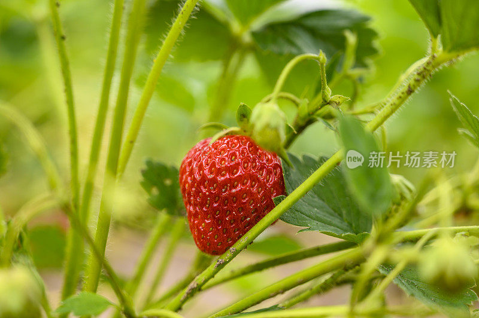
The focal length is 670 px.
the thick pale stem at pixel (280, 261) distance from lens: 20.1 centimeters
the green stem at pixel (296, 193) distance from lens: 17.0 centimeters
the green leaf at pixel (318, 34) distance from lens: 26.7 centimeters
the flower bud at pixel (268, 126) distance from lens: 16.9 centimeters
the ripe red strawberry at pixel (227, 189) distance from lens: 19.4 centimeters
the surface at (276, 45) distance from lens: 26.2 centimeters
